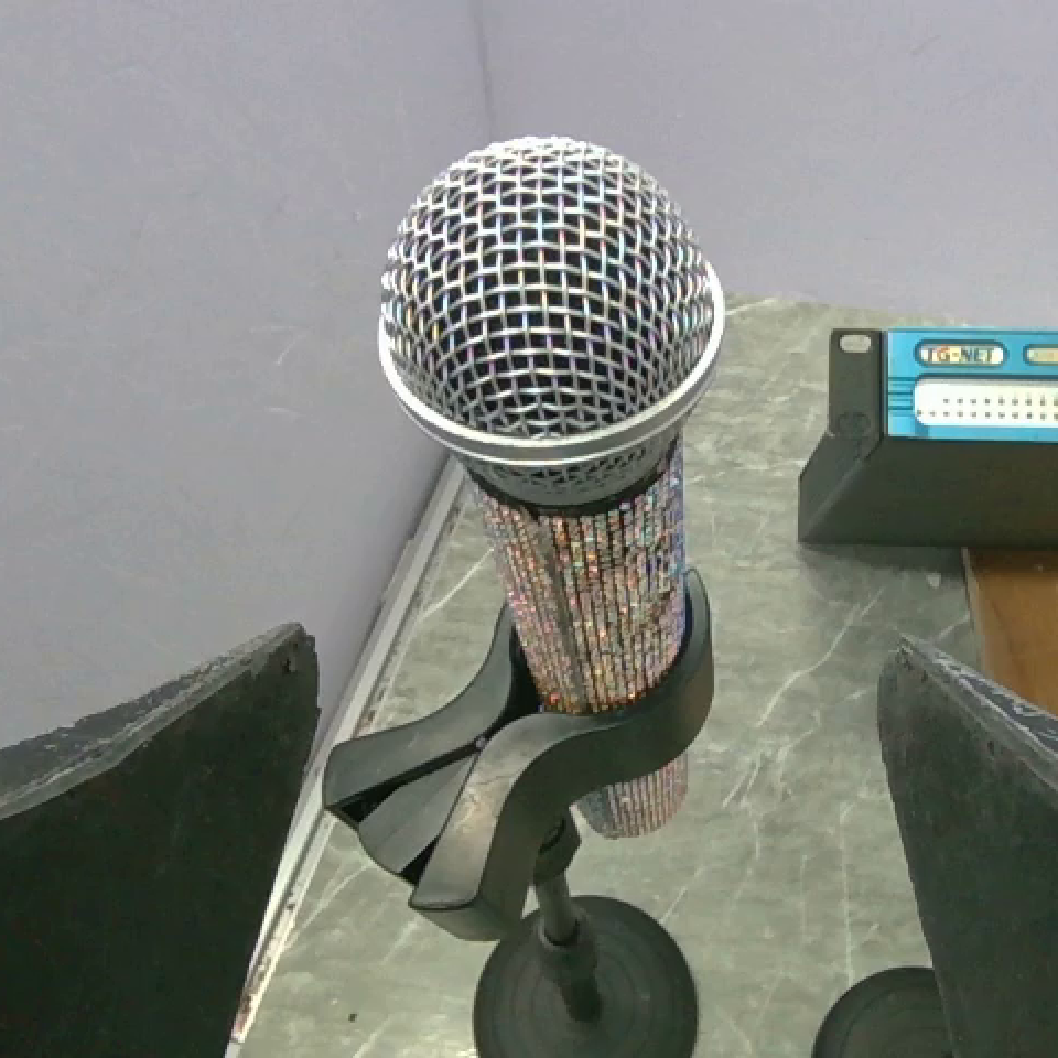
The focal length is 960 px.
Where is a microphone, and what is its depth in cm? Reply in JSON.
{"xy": [554, 303], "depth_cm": 12.7}
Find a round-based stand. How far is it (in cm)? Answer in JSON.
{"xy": [638, 1012], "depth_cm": 45.8}
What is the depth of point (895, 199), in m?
0.727
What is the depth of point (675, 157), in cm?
74.3
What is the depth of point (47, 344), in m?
0.341
